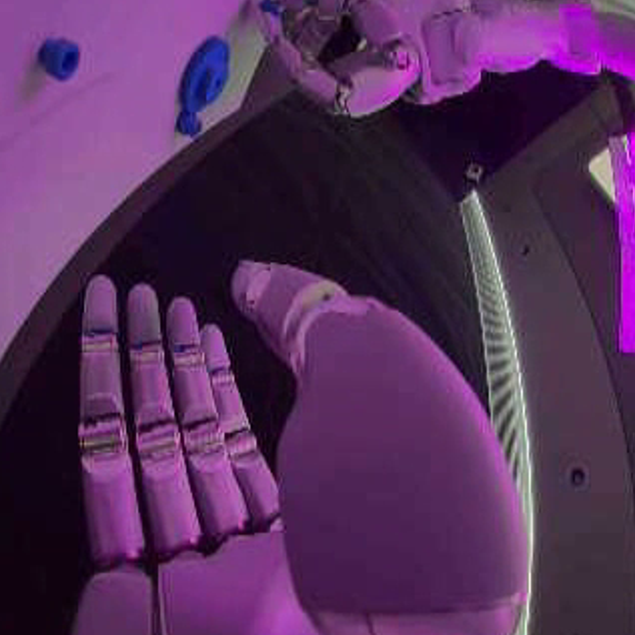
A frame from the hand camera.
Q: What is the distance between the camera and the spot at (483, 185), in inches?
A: About 102.6 inches from the camera.
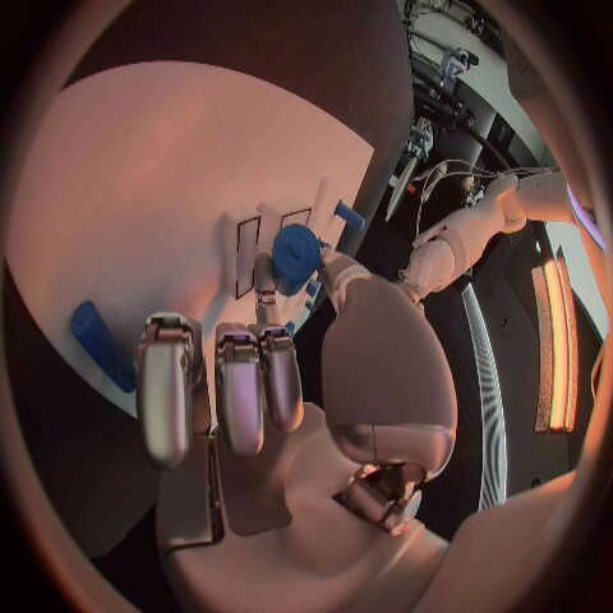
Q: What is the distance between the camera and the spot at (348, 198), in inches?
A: About 10.1 inches from the camera.
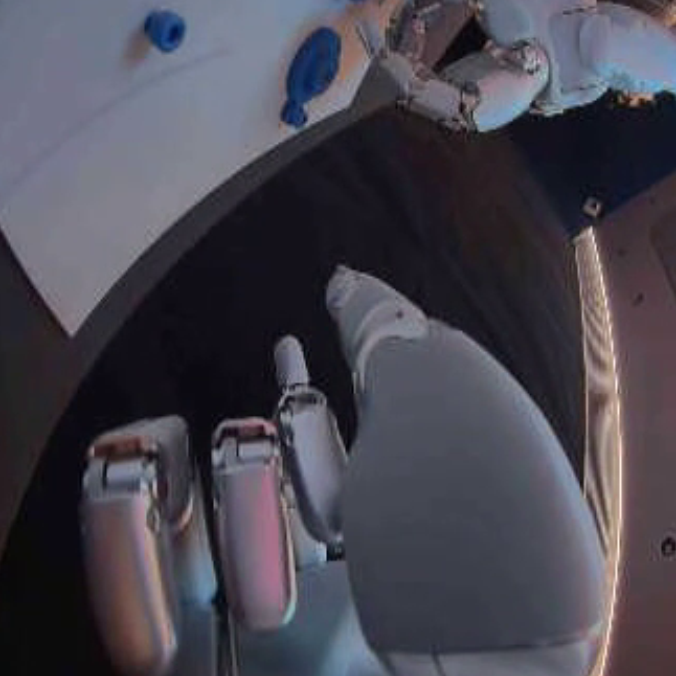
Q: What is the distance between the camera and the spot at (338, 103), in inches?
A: About 13.1 inches from the camera.
